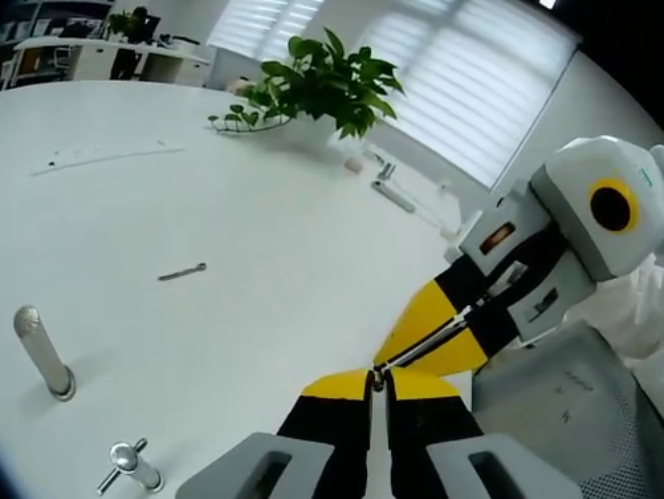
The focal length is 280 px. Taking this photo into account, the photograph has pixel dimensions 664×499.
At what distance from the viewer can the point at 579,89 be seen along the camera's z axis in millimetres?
1368

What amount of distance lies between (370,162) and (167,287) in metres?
1.062

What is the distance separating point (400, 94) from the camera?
2072 mm

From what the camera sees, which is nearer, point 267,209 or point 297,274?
point 297,274

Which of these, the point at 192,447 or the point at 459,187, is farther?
the point at 459,187

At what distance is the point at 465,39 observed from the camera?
5.565 feet

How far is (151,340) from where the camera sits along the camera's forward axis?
6.67 inches

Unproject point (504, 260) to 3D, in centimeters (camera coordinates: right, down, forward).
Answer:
(8.7, 0.6, 12.4)

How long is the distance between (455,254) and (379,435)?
16.0 cm

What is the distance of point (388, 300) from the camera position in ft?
1.177

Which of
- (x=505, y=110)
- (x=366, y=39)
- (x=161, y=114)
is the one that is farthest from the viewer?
(x=366, y=39)

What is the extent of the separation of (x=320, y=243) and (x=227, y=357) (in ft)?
0.761

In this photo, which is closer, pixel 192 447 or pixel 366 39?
pixel 192 447

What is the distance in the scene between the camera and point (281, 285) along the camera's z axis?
291 mm

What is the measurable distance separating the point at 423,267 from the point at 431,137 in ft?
6.362

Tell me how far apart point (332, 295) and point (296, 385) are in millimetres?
131

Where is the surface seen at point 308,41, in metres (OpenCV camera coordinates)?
(-0.088, -0.560, 0.614)

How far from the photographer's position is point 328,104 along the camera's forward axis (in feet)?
2.176

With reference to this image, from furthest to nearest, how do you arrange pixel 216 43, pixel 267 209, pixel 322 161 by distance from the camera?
pixel 216 43 → pixel 322 161 → pixel 267 209

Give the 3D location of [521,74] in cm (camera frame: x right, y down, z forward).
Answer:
(149.8, -146.6, 159.6)

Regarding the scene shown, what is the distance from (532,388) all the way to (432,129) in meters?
2.234

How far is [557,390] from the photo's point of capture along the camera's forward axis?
7.56 inches

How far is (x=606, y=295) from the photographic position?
0.456ft
